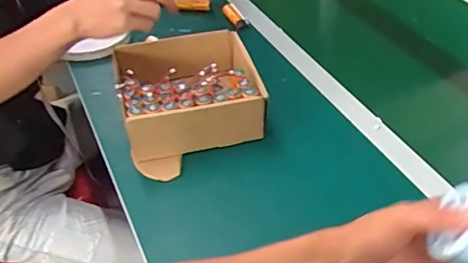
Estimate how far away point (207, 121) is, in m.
0.677
